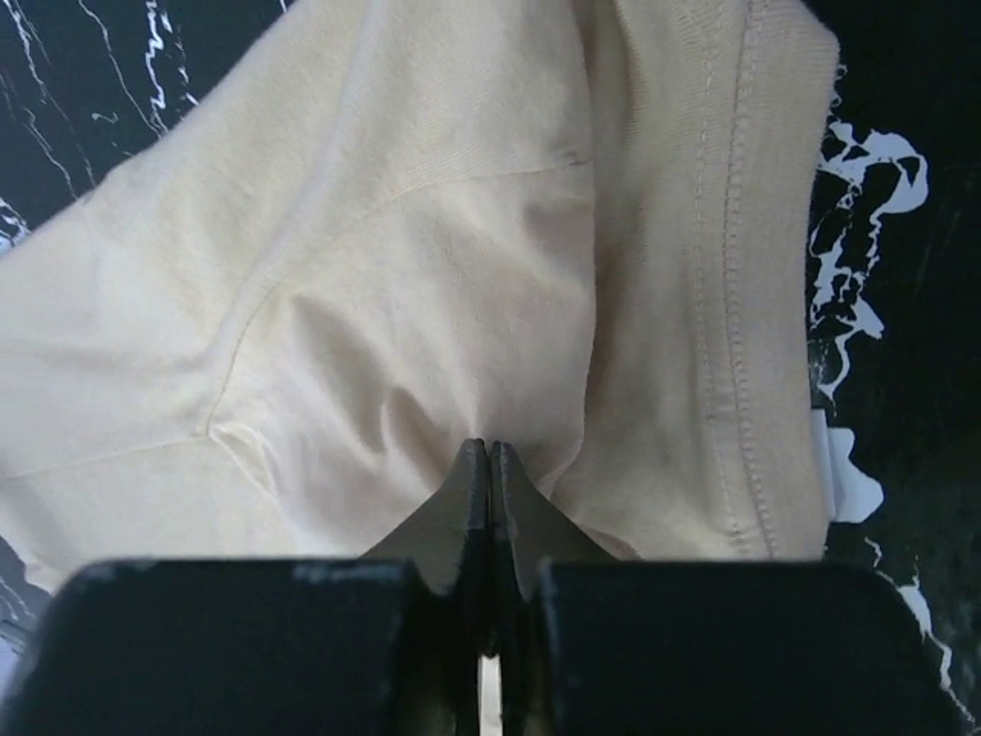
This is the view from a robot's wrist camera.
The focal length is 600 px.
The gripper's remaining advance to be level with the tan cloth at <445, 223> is 0.045 m.
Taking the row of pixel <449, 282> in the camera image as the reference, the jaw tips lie below it.
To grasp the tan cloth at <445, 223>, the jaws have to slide left.
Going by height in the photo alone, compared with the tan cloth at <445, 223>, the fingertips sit lower.
